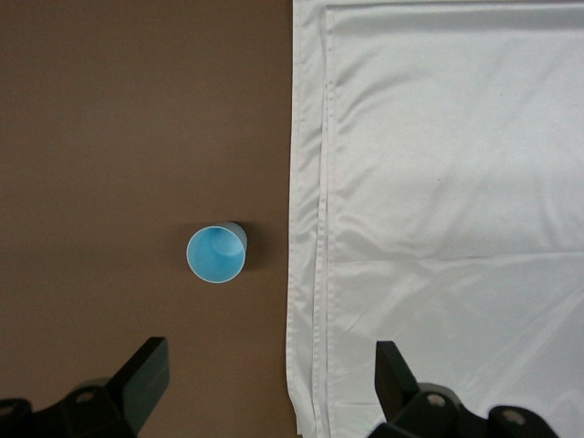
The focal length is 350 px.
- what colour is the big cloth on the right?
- the cloth is white.
- Tell me the distance between the camera and pixel (83,203). Tell me briefly.
- Depth: 20.9 in.
- Would you say the blue cup seen at (216,254) is behind pixel (96,401), depth-wise, from the camera's view? Write 1 for yes and 0 for no.
- 1
- Roughly how much farther back than pixel (133,382) is pixel (114,239)? Tell me briefly.
- About 16.6 in further away.
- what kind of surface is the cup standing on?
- a plain brown surface
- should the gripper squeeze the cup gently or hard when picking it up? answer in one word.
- gently
